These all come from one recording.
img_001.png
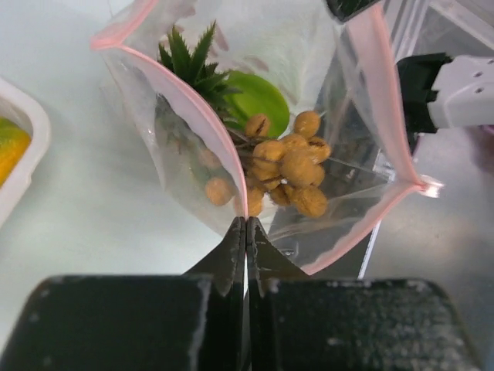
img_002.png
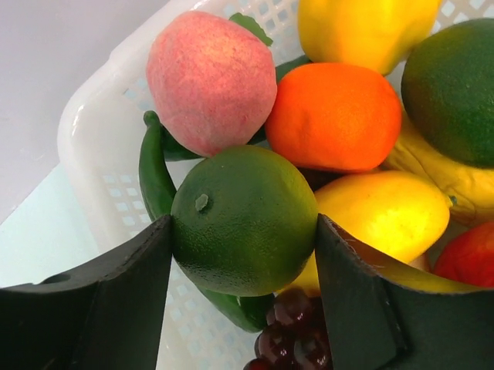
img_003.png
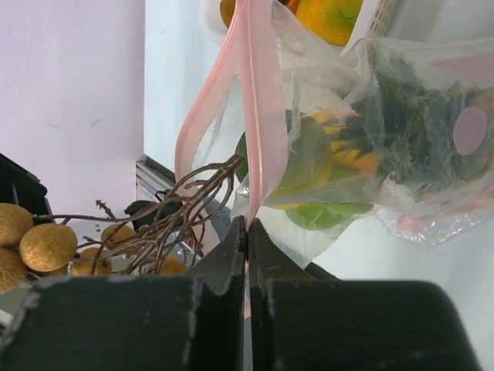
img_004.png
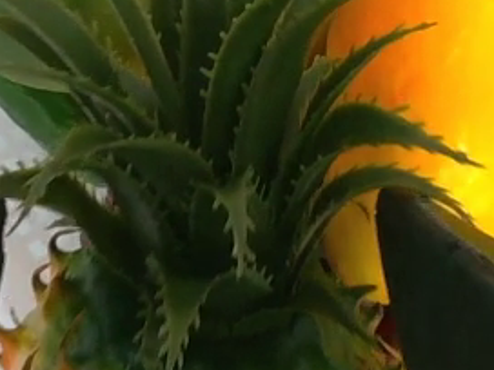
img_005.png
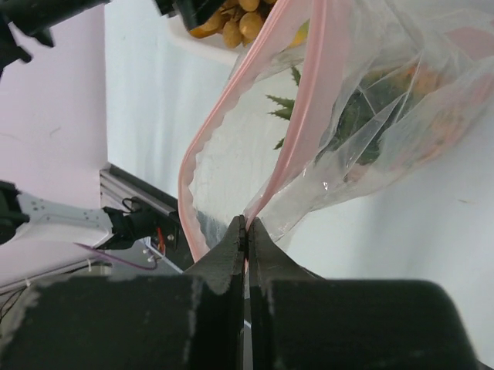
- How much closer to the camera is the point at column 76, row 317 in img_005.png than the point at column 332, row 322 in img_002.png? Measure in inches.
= 3.2
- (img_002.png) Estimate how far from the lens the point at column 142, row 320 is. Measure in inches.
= 3.7
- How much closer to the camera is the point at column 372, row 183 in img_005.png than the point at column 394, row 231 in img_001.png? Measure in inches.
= 5.5
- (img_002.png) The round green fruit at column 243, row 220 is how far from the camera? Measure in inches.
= 4.7
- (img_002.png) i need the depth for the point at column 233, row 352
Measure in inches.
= 7.1
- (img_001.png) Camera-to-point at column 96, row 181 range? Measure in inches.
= 14.7
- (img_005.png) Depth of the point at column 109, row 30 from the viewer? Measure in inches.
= 29.6
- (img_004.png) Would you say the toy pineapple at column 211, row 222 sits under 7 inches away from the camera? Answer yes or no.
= yes
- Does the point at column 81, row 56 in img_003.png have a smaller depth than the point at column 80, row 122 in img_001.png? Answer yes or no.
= no
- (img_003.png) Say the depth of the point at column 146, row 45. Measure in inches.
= 31.0
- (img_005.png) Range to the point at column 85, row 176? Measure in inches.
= 35.1
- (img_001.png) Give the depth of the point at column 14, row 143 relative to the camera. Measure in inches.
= 11.8
